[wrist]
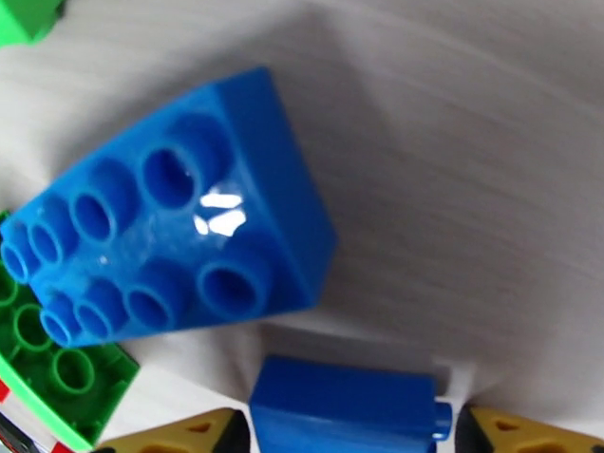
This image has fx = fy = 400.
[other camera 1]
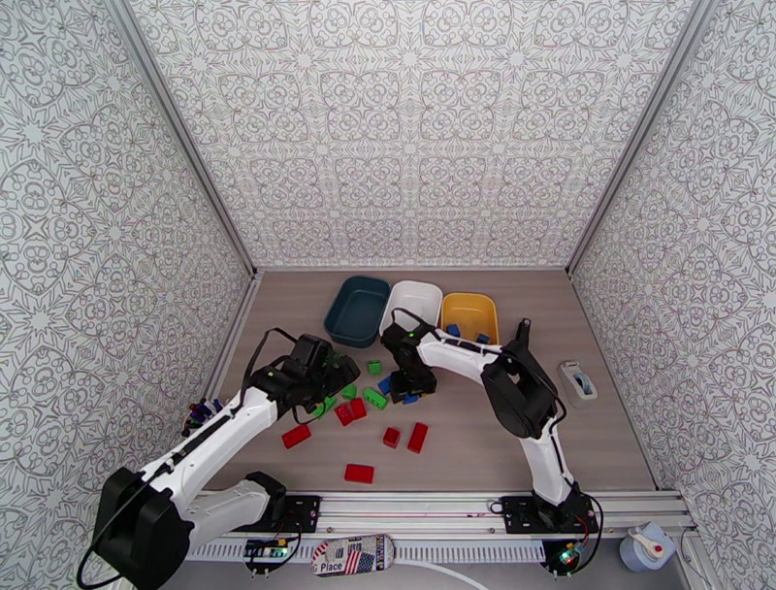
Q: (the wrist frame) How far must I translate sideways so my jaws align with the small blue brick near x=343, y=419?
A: left: 0.005 m
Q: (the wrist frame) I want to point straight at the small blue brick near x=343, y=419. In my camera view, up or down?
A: up
